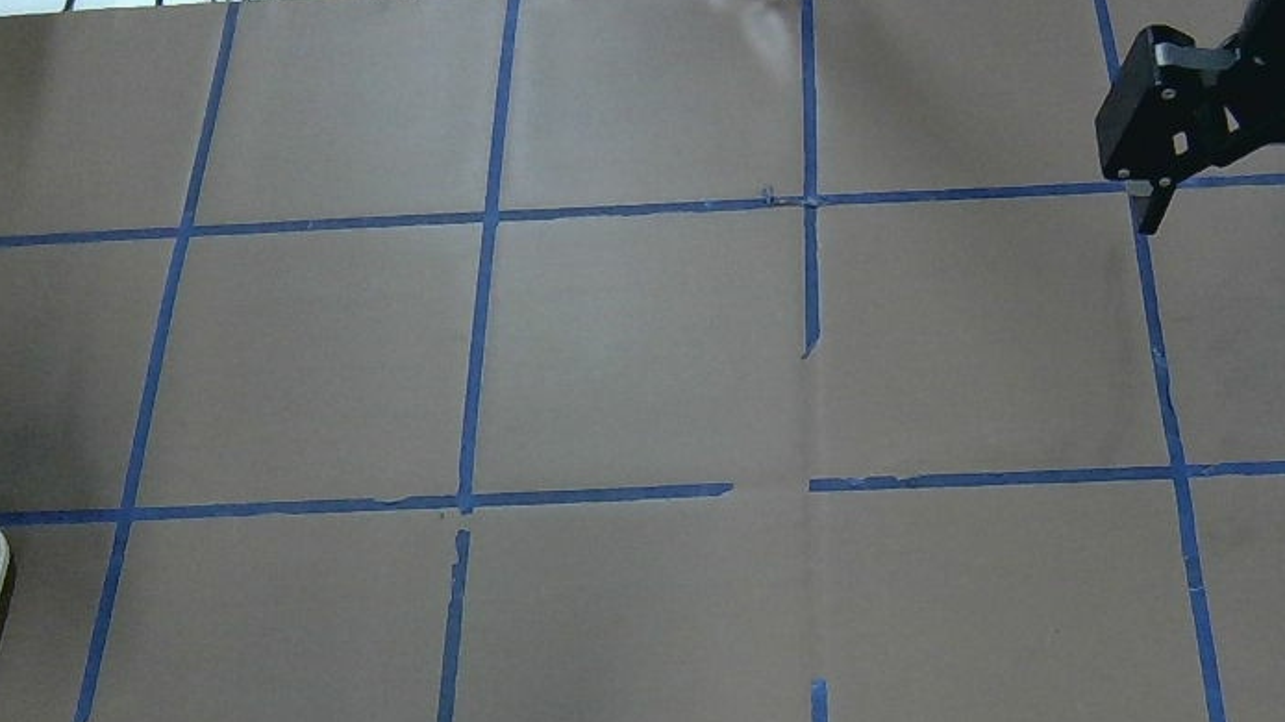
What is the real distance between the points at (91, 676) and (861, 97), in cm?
70.0
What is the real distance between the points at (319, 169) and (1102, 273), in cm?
61.5
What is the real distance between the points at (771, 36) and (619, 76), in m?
0.127
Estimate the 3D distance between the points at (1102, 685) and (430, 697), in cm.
43.0
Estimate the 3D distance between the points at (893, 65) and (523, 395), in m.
0.402
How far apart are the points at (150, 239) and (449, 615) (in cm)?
41.1
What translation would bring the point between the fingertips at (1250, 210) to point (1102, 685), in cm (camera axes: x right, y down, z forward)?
-0.2, 24.2, 25.4
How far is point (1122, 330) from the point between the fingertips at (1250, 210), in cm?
36.1
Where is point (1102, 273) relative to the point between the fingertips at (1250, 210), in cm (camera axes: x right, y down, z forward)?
2.9, -4.2, 38.2
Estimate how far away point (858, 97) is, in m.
1.025
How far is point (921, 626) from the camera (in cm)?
83.7
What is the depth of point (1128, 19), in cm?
104.1
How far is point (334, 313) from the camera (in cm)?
96.2
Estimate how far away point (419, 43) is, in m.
1.074
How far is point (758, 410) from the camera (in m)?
0.909
